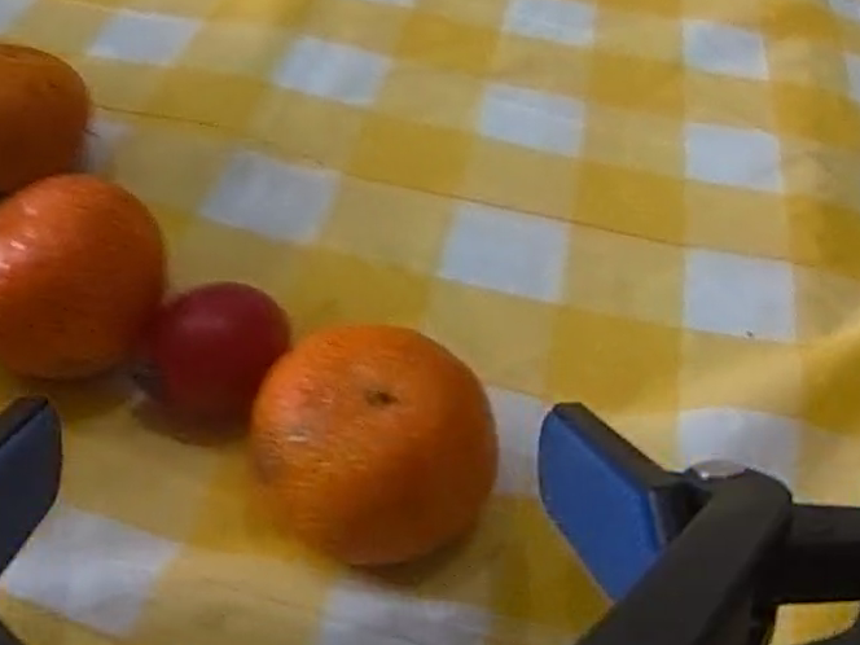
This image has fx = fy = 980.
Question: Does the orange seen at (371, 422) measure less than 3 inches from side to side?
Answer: yep

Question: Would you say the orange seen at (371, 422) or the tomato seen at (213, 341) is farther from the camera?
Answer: tomato

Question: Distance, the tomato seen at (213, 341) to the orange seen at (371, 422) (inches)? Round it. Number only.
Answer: 2

